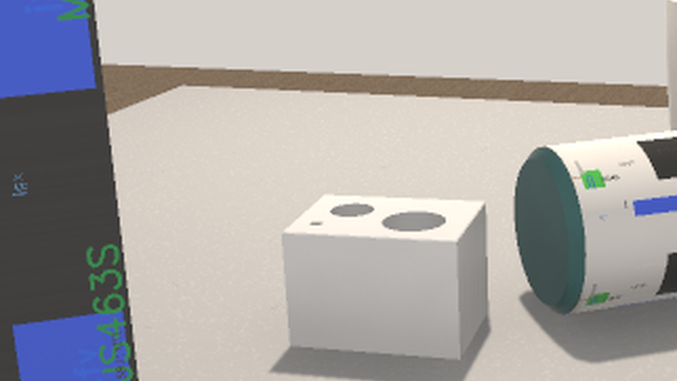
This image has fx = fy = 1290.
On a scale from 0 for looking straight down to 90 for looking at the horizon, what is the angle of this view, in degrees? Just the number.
73
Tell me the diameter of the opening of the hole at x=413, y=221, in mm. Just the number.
24
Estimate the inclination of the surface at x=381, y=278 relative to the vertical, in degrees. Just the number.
0
